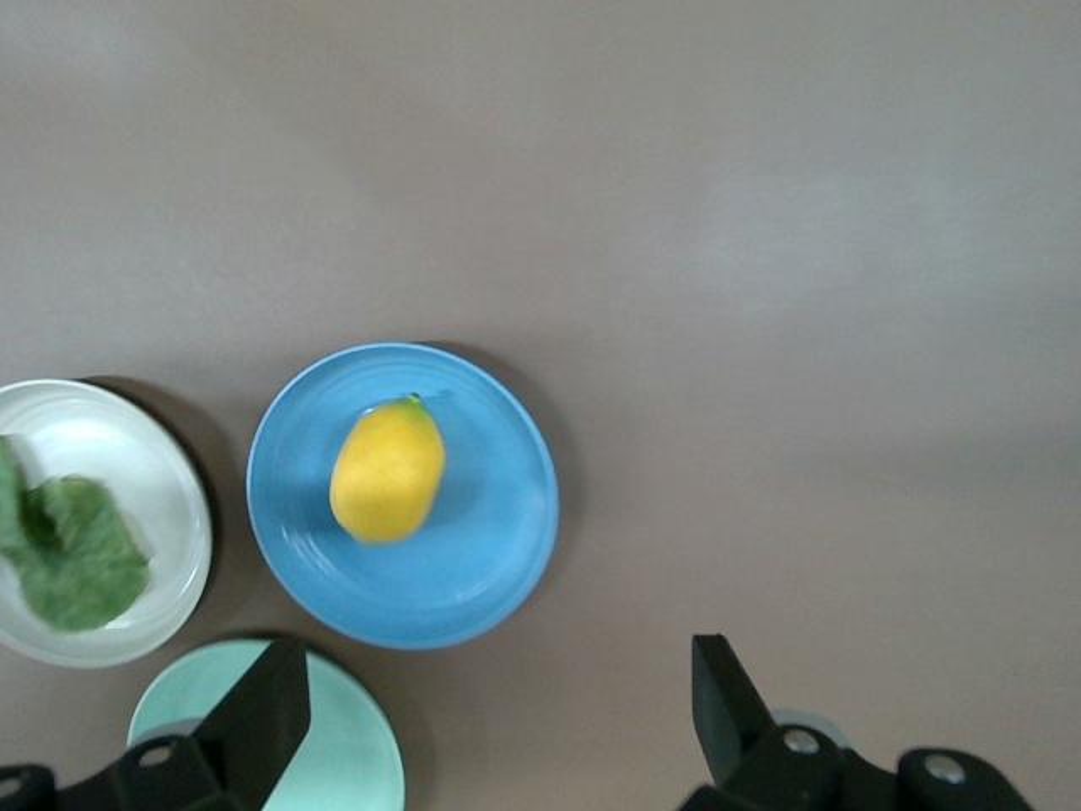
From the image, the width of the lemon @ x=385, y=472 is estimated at 5.9 cm.
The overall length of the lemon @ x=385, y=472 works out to 8.4 cm.
